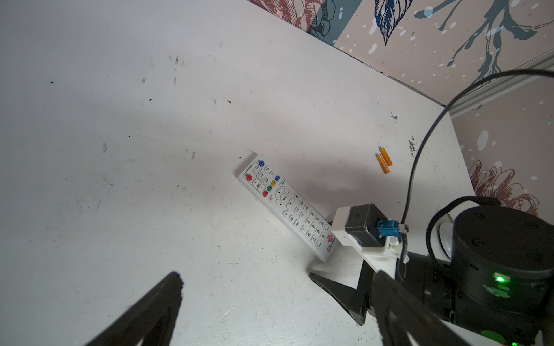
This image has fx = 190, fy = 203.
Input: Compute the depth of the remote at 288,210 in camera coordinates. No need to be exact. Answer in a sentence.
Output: The remote at 288,210 sits about 29 cm away.
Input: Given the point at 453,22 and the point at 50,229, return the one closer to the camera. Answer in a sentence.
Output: Pretty sure it's the point at 50,229.
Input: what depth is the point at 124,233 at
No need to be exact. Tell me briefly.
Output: Somewhere near 22 cm.
